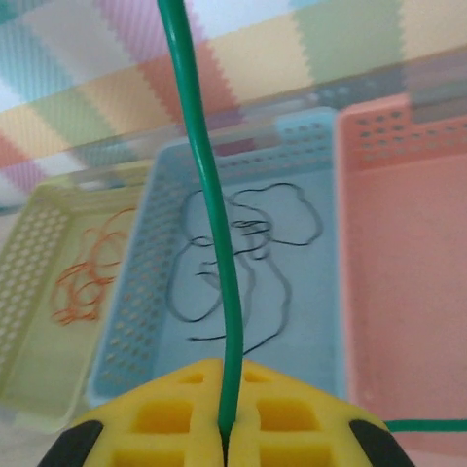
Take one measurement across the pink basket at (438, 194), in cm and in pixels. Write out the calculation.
True size ≈ 25.6 cm
Edge pixels: (435, 122), (435, 417)
Size in the image = 417 - 122 = 295 px
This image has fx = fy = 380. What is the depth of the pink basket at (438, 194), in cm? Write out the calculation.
Depth = focal length · true size / size in the image = 380 · 25.6 / 295 = 33.0 cm
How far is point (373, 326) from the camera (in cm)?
32.9
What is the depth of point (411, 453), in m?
0.275
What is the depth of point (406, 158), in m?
0.390
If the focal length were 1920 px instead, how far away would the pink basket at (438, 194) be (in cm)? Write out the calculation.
Depth = focal length · true size / size in the image = 1920 · 25.6 / 295 = 166.6 cm
